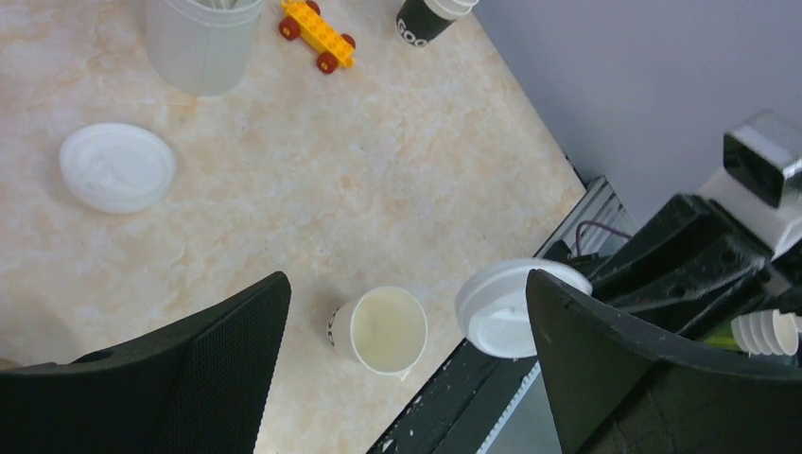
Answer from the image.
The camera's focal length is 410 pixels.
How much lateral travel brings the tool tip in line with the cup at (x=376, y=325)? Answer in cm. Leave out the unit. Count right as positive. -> -3.7
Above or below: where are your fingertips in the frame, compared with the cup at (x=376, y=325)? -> above
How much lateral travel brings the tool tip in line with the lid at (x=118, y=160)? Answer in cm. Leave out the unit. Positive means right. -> -28.5
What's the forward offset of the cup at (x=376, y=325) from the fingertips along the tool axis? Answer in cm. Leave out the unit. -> 14.5
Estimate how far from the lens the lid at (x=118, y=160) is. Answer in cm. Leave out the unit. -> 39.9
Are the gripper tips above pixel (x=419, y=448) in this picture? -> yes
